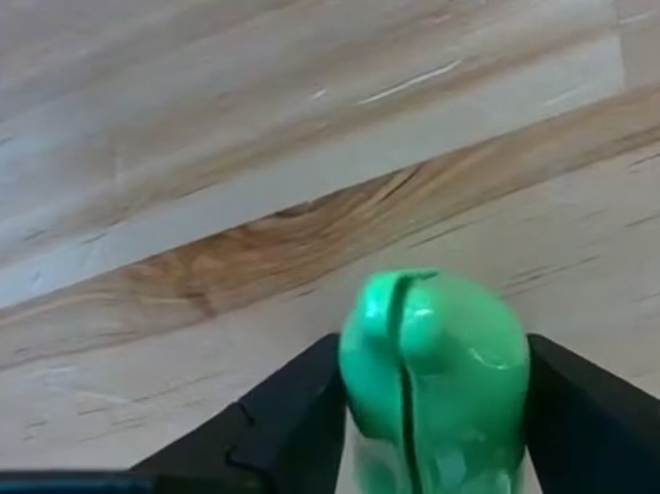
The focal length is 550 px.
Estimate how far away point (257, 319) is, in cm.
10.5
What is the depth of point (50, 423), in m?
0.12
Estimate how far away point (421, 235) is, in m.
0.10
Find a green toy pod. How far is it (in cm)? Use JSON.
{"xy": [433, 357], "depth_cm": 8.0}
